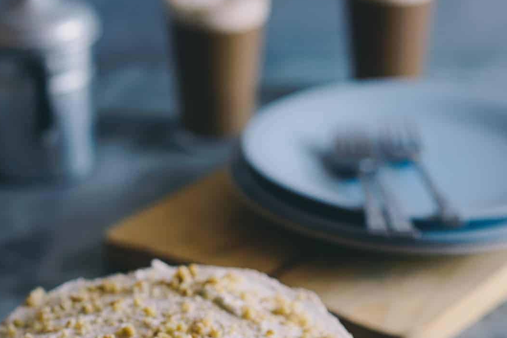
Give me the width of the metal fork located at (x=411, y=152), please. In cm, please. about 2.3 centimetres
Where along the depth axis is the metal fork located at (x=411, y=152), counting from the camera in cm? about 103.3 centimetres
